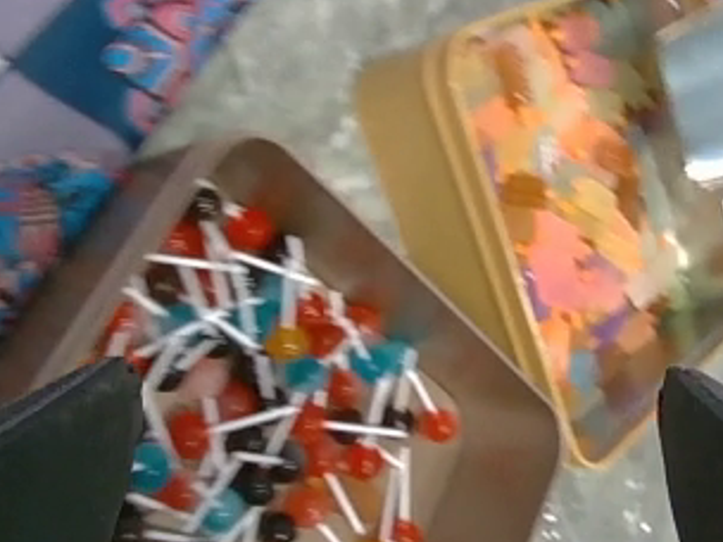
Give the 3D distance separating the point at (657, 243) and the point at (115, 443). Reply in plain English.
It's about 39.0 centimeters.

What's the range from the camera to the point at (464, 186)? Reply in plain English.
It's 34.6 centimeters away.

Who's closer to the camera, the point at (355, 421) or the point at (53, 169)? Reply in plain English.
Going with the point at (53, 169).

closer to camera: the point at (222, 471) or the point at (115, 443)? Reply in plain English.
That's the point at (115, 443).

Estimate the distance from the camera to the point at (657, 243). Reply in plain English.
Its depth is about 47.9 centimeters.

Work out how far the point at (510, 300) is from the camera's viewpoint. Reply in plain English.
Roughly 35.2 centimeters.

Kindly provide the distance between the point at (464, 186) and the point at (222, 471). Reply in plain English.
They're about 13.4 centimeters apart.

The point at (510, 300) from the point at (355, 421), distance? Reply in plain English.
roughly 7.4 centimeters

